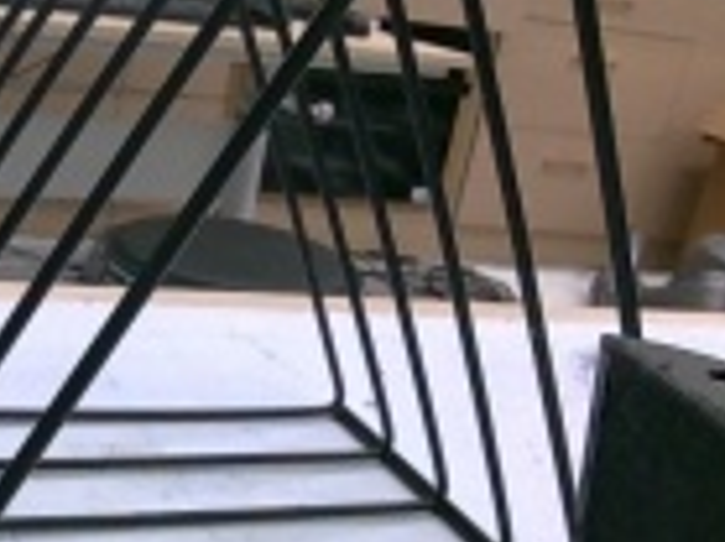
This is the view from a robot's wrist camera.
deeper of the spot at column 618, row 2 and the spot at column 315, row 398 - the spot at column 618, row 2
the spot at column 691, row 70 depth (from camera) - 3.44 m
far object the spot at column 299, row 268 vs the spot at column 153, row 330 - the spot at column 299, row 268
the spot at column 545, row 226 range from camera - 3.37 m
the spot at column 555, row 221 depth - 3.38 m
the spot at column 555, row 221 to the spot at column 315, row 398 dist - 3.03 m
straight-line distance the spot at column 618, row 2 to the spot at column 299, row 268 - 2.14 m
